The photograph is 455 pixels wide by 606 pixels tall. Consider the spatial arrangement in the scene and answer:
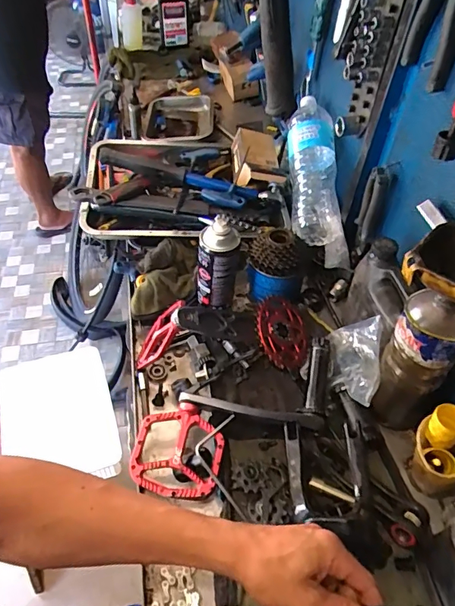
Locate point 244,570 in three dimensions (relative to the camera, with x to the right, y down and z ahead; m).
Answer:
(0.013, 0.220, 0.379)

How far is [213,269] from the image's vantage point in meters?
0.694

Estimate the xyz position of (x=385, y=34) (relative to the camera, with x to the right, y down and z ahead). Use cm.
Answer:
(23.5, -39.9, 64.1)

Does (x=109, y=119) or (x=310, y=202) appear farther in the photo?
(x=109, y=119)

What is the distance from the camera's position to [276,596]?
375mm

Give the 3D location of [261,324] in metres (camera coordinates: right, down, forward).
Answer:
(0.053, 0.033, 0.700)

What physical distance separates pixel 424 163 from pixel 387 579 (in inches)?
20.85

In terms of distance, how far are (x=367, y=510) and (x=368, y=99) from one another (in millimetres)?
613

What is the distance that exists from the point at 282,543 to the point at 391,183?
0.527m

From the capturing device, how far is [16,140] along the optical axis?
168.1 cm

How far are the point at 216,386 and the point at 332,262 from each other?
300 millimetres

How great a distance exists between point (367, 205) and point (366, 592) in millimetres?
545

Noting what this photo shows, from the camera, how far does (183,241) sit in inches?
31.96

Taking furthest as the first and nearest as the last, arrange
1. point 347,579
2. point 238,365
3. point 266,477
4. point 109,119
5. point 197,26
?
point 197,26, point 109,119, point 238,365, point 266,477, point 347,579

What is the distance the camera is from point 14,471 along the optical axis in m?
0.382

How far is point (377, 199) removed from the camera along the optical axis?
706 mm

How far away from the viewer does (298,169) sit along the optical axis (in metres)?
0.826

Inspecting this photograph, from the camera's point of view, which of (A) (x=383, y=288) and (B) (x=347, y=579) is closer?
(B) (x=347, y=579)

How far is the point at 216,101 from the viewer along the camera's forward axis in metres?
1.320

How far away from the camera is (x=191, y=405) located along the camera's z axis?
0.604 m

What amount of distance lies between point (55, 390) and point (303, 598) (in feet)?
3.281

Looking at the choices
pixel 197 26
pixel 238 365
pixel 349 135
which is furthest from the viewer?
pixel 197 26
